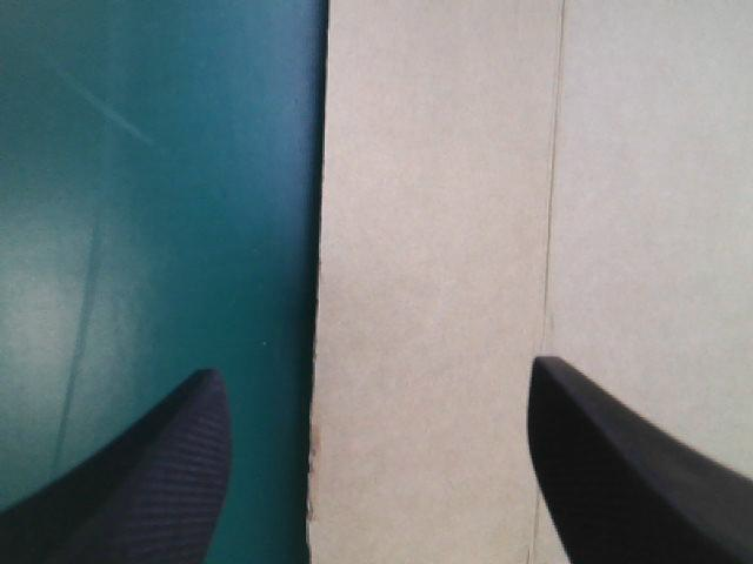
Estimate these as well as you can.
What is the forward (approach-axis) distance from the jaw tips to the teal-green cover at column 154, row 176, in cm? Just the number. 12.1
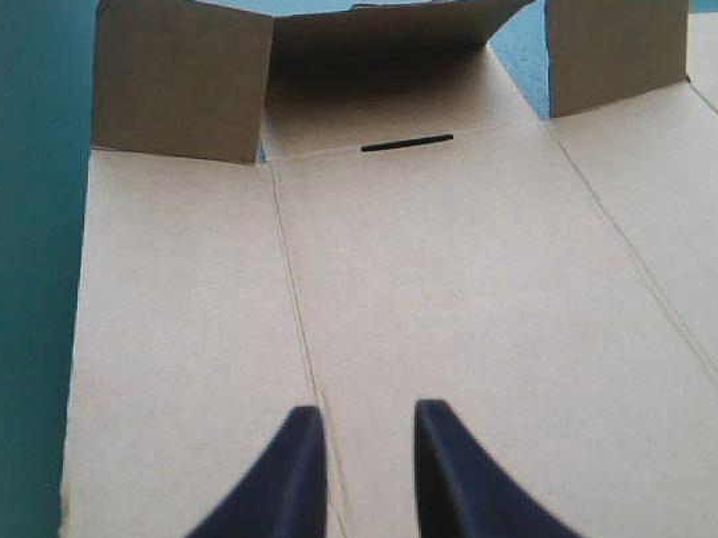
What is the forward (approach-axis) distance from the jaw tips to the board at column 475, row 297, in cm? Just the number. 21.0
